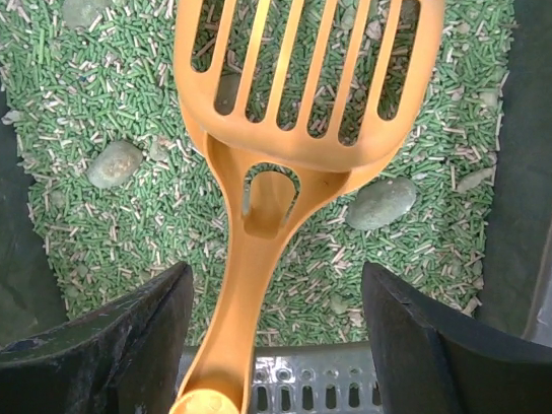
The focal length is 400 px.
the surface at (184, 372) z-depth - 17 cm
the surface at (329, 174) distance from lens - 16 cm
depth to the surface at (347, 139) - 14 cm
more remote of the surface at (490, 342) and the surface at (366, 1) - the surface at (366, 1)
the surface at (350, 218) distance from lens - 19 cm
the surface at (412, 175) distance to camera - 18 cm
